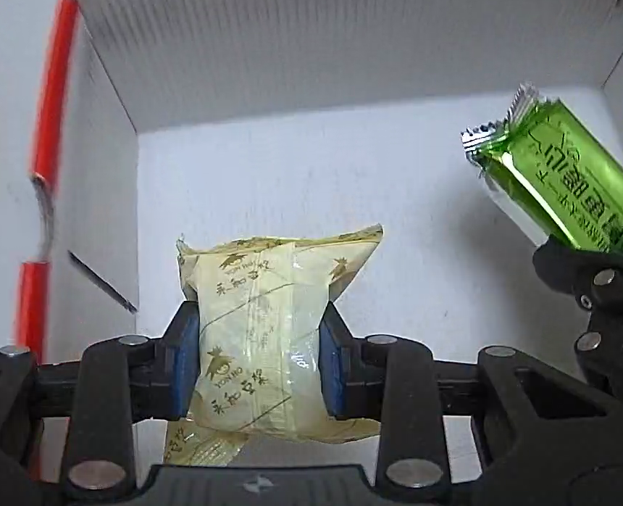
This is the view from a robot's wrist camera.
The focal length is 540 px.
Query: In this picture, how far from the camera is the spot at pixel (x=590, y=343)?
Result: 12.7cm
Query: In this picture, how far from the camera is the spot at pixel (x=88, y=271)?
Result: 18.6cm
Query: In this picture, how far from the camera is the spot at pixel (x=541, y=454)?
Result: 6.5cm
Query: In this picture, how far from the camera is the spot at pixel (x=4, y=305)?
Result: 24.5cm
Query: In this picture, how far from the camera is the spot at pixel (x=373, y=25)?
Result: 22.6cm
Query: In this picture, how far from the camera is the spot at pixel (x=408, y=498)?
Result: 6.2cm
